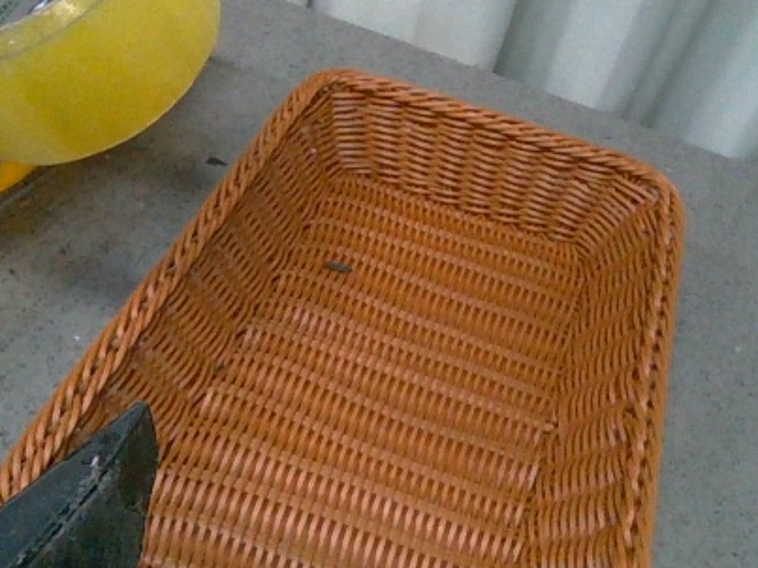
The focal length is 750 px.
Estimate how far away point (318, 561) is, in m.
0.32
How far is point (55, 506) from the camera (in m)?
0.08
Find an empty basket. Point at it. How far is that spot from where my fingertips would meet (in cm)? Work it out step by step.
Where the fingertips would meet: at (451, 424), depth ≈ 10.0 cm
Empty basket: at (410, 341), depth ≈ 40.7 cm
Forward = object depth - fingertip depth = 40.7 - 10.0 = 30.7 cm
Right of the fingertips ≈ 0.2 cm
Down from the fingertips ≈ 2.4 cm
Distance = √(forward² + right² + down²) = √(30.7² + 0.2² + 2.4²) = 30.8 cm
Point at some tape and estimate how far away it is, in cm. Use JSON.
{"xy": [93, 42], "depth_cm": 22.8}
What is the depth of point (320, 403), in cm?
37.2
